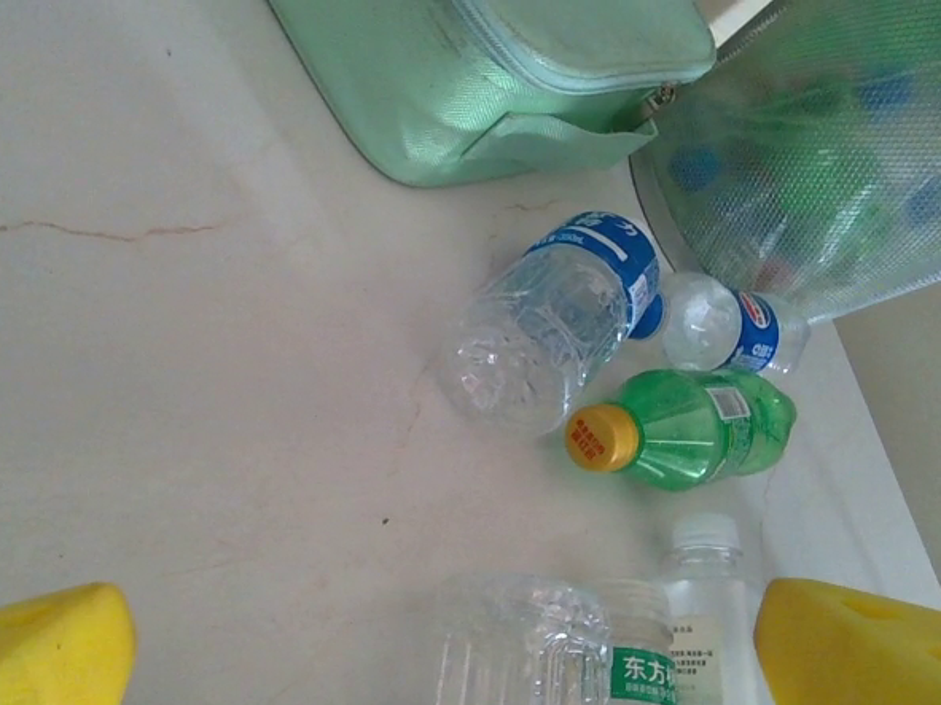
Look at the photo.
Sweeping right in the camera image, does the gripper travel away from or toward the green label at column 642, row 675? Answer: toward
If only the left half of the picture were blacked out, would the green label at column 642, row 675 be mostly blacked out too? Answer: no
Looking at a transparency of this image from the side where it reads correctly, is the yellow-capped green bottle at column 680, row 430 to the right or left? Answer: right
